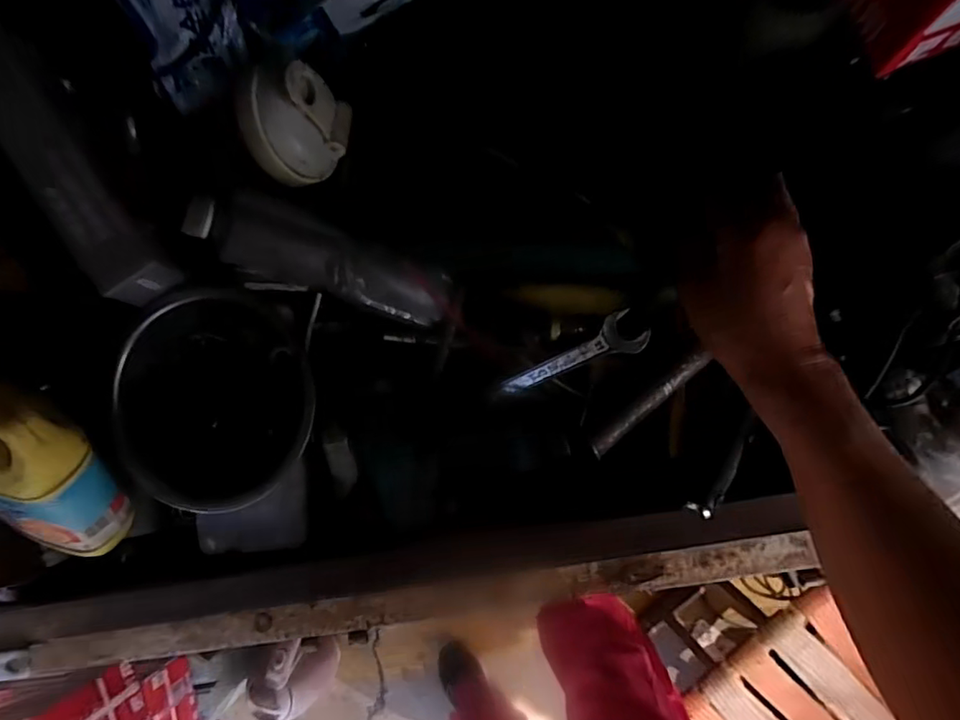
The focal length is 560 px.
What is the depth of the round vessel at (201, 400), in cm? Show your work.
Opposite edges: (212, 288), (212, 513)
Real span ≈ 20.6 cm
Apparent span = 513 - 288 = 225 px
Depth = focal length × real span / apparent span = 560 × 20.6 / 225 = 51.3 cm
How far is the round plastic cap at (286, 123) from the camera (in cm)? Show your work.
Opposite edges: (293, 60), (292, 187)
Real span ≈ 10.3 cm
Apparent span = √((293 - 292)² + (187 - 60)²) = 127 px
Depth = focal length × real span / apparent span = 560 × 10.3 / 127 = 45.4 cm
